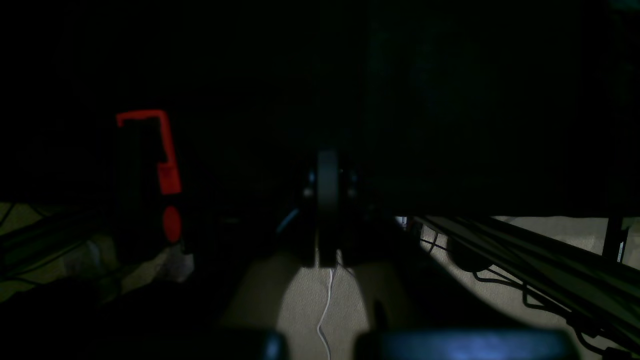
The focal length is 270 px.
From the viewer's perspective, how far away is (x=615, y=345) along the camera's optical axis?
0.298m

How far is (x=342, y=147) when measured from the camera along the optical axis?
191 millimetres

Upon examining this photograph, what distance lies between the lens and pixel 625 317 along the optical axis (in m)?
0.276

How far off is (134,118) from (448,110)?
8.27 inches

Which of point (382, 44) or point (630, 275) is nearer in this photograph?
point (382, 44)

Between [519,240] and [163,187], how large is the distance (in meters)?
0.473

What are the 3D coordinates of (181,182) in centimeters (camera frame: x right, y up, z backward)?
(-9.6, 0.1, -18.1)

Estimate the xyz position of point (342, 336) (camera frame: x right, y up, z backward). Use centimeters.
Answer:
(6.1, -55.8, -98.3)

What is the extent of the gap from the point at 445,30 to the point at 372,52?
55 mm

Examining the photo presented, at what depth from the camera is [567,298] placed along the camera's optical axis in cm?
33.1

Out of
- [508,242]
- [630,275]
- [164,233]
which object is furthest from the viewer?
[508,242]

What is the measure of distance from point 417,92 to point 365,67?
1.62 inches

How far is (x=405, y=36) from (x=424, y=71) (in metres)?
0.027

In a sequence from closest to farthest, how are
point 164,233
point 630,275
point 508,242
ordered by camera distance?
point 164,233, point 630,275, point 508,242

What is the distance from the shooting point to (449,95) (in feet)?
0.643

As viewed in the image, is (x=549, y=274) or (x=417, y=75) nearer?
(x=417, y=75)

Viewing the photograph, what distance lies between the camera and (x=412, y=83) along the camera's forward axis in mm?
192

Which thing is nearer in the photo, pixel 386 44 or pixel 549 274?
pixel 386 44

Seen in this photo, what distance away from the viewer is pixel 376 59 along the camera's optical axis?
187 mm

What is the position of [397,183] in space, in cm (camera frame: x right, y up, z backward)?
(5.3, -0.1, -20.1)

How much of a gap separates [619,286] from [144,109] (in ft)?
1.582

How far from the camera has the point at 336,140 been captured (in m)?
0.190

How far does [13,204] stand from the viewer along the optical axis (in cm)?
17.8
